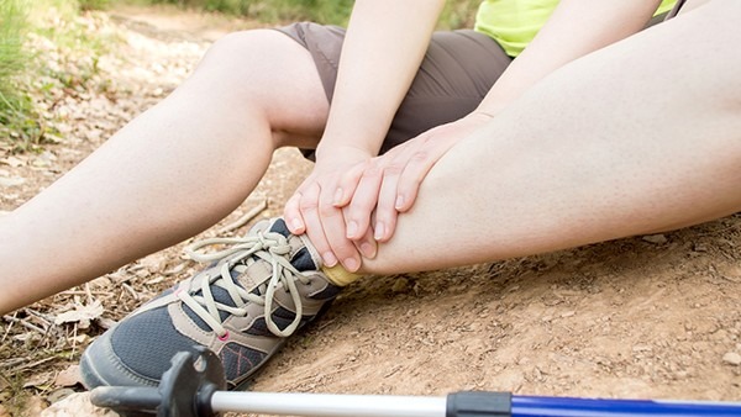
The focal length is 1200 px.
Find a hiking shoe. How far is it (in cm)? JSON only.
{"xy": [219, 310], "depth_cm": 109.4}
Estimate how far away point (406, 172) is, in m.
1.06
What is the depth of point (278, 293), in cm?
110.8
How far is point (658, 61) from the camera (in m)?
0.95
